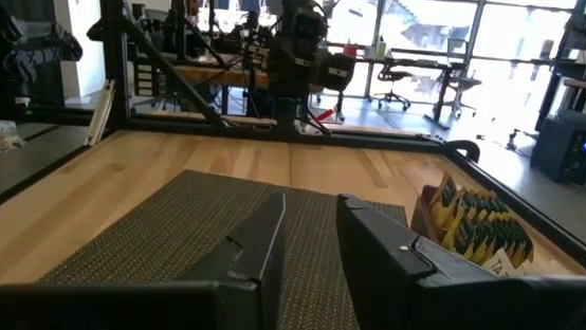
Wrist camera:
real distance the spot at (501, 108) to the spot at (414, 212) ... 4.330m.
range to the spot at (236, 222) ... 0.444m.
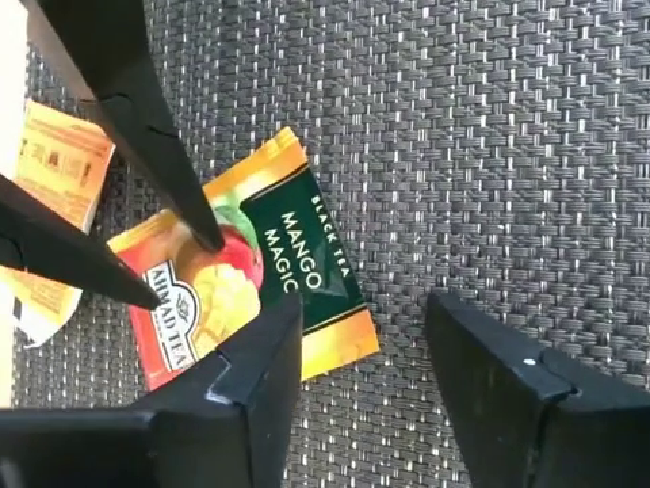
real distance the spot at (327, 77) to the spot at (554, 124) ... 0.057m.
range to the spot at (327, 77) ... 0.118m.
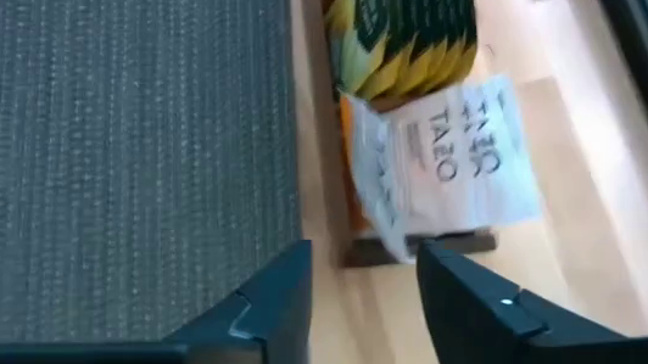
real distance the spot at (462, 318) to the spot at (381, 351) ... 0.173m.
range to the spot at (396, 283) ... 0.242m.
